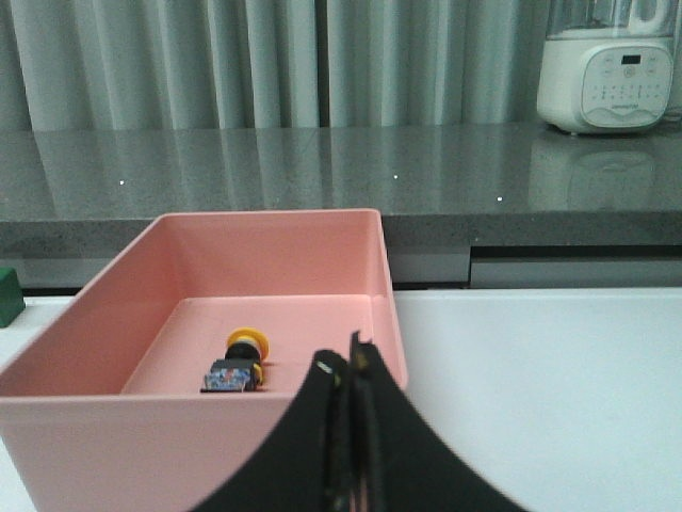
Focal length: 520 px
I need to know which is nearer the camera, the point at 620,296 or the white appliance seen at 607,63.
1. the point at 620,296 2. the white appliance seen at 607,63
1. the point at 620,296
How far is the button seen at 238,362 from where the picture was taken?
1. 377.3cm 2. 182.5cm 3. 88.3cm 4. 42.7cm
4. 42.7cm
Identify whichever of the point at 451,442 and the point at 501,366 lies farther from the camera.
1. the point at 451,442 2. the point at 501,366
2. the point at 501,366
Guess how far the point at 610,403 is from the lens.
1. 41.7cm 2. 19.0cm
1. 41.7cm
The point at 488,387 is it farther from camera than the point at 440,107?
1. Yes 2. No
2. No
